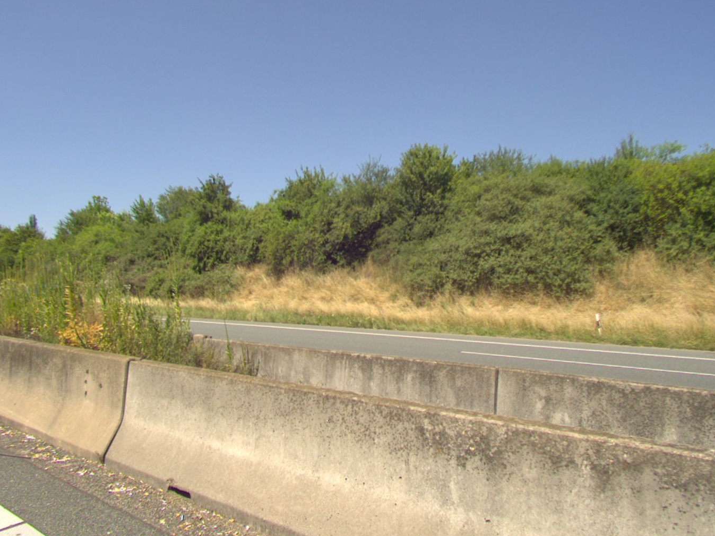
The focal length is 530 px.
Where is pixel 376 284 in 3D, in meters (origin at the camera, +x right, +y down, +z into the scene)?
(1.02, 0.95, 30.89)

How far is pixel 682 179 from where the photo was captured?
2443cm

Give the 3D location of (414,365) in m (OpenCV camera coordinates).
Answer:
(1.15, 1.95, 10.94)

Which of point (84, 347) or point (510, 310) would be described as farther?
point (510, 310)

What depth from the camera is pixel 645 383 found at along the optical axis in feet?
31.2

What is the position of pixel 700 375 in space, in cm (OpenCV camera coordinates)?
(664, 204, 1086)

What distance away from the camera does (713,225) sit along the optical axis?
924 inches

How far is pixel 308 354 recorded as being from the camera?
42.0ft

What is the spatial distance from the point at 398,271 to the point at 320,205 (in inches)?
325

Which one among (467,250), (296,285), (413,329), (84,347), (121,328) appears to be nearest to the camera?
(84,347)

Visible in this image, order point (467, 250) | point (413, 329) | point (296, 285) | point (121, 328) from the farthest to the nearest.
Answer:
1. point (296, 285)
2. point (467, 250)
3. point (413, 329)
4. point (121, 328)

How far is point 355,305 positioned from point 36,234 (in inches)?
2353

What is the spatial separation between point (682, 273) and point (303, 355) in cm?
1812

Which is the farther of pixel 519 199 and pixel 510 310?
pixel 519 199

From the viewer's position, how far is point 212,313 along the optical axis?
3099 cm

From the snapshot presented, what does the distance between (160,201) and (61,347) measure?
51307mm

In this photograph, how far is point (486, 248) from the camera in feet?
88.0

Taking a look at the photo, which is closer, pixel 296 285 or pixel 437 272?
pixel 437 272

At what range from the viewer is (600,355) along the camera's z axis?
576 inches

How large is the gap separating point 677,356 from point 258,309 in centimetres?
2187

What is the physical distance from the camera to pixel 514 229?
2621 cm

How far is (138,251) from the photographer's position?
47.2 m

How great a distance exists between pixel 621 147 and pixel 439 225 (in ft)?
34.3
